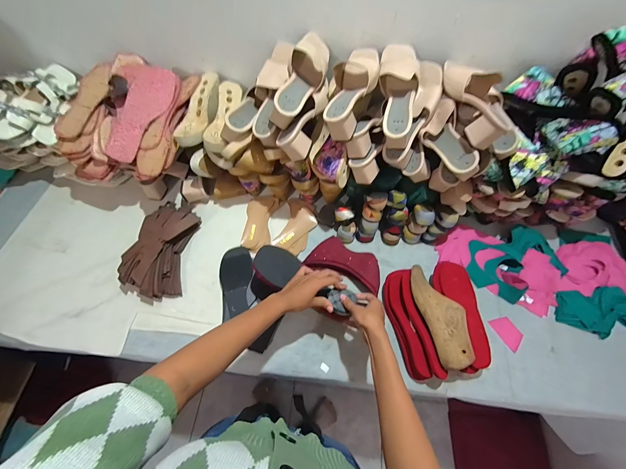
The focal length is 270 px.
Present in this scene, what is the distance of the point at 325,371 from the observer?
1.989 feet

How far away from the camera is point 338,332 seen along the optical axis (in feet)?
2.14

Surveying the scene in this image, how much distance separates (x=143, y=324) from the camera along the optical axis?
0.64 metres

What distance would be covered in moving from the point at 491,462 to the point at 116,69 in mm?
1872

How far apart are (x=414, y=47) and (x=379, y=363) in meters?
0.66

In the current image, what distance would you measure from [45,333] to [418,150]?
943 millimetres

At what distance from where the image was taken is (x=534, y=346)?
0.66m

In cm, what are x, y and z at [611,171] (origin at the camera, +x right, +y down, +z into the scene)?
(64.7, -13.6, 59.0)

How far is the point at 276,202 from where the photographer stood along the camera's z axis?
0.80 metres

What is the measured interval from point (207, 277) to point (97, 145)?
1.336 feet

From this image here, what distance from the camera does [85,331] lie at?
605 mm

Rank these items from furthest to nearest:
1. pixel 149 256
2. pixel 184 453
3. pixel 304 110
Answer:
pixel 149 256, pixel 304 110, pixel 184 453

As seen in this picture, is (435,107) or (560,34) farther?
(560,34)

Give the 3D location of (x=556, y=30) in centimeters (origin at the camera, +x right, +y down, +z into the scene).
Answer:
(95.0, -79.9, 106.4)

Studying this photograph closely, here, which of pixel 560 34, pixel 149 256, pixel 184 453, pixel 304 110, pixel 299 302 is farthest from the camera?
pixel 560 34

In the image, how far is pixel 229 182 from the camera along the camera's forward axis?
2.618 feet

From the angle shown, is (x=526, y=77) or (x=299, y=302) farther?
(x=526, y=77)

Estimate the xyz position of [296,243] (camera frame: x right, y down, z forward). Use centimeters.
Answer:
(-4.6, 2.3, 75.7)

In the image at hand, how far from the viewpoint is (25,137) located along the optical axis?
69.7cm

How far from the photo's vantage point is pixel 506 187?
64.8 cm

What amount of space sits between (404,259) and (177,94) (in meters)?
0.74

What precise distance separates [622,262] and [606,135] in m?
0.44
